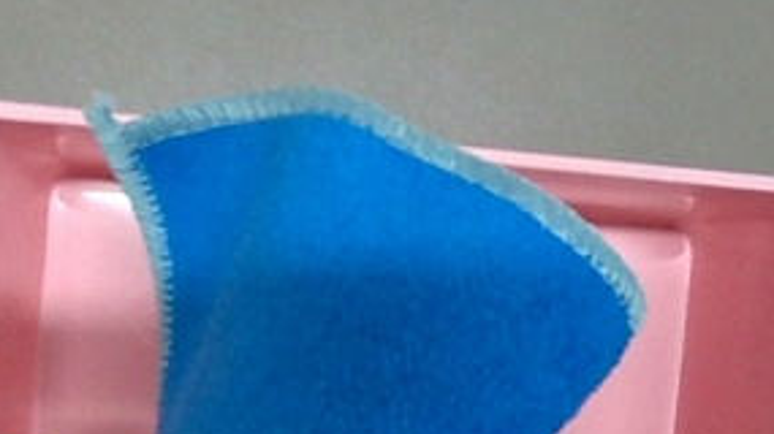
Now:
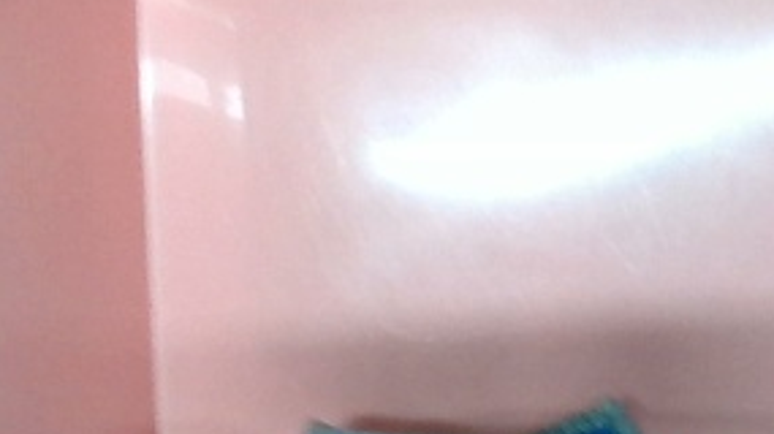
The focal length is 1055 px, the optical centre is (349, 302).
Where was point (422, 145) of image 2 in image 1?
hidden
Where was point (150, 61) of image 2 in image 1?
[53, 267]
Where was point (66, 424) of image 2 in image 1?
out of view
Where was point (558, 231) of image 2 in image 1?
out of view
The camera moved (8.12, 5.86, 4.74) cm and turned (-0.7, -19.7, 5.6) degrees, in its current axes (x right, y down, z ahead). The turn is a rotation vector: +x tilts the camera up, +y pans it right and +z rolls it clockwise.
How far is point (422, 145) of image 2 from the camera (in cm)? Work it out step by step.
Same point in image 1: hidden, so can't triangulate
Estimated depth ≈ 29.3 cm
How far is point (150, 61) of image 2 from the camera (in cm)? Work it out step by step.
Same point in image 1: (53, 267)
Lens distortion: small
Corrected for the turn = (53, 267) rotated by (0.7, 19.7, -5.6) degrees = (420, 266)
Parallax in x = 420 − 150 = 270 px
Pixels from centre = 420 − 349 = 71 px
Depth = (focal length × move right − pixels from centre × move ahead) / parallax = (1055 × 8.12 − 71 × 4.74) / 270 = (8566.6 − 336.54) / 270 = 8230.06 / 270 = 30.5 cm
